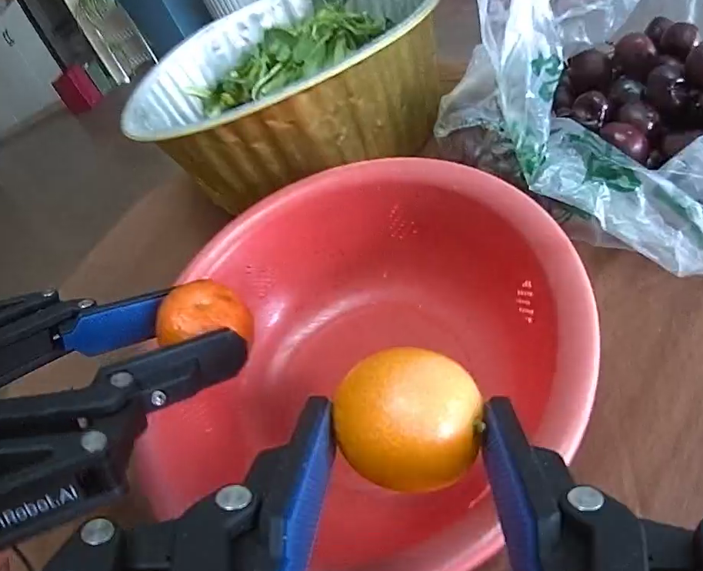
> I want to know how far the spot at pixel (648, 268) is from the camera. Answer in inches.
about 8 inches
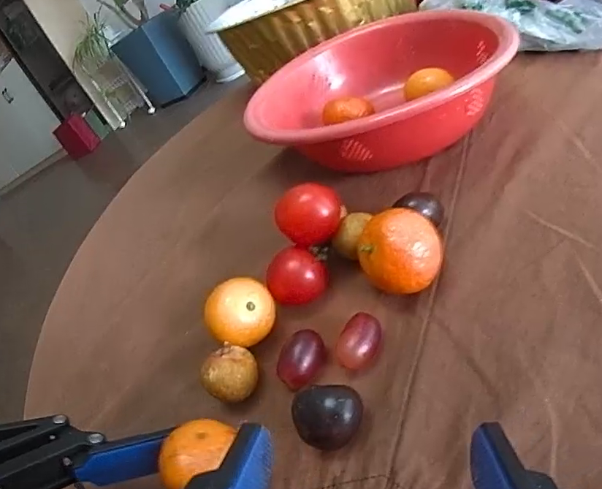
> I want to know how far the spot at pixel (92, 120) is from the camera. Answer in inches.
about 115 inches
